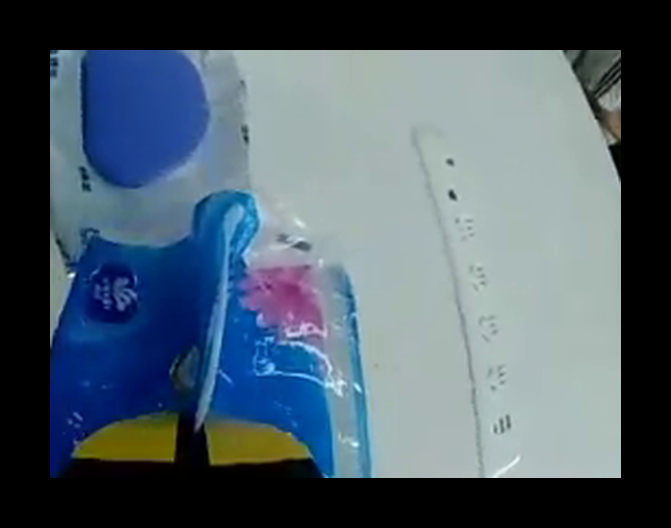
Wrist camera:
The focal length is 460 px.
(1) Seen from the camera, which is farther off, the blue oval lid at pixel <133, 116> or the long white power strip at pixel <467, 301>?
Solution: long white power strip
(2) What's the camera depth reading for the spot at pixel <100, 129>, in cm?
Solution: 21.1
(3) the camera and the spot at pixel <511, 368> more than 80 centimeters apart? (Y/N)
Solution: N
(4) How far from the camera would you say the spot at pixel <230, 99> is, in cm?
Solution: 26.0
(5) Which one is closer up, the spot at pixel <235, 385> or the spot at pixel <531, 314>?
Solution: spot at pixel <235, 385>
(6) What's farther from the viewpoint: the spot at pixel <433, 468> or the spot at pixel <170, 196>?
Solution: spot at pixel <433, 468>
